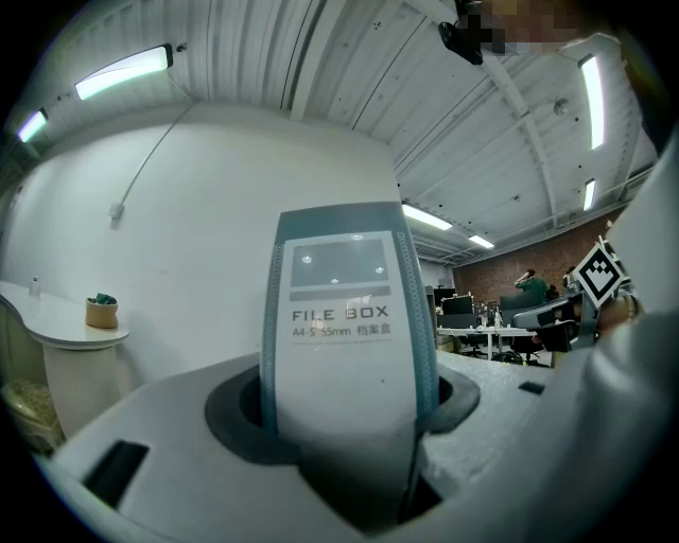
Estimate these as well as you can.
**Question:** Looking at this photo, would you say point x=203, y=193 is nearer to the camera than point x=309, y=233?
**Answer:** No

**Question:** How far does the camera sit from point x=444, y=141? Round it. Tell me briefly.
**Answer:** 1.3 metres from the camera.

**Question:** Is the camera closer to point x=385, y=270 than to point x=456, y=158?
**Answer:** Yes

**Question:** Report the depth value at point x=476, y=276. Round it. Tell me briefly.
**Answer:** I'd say 4.5 metres.

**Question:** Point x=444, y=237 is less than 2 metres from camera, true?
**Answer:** No

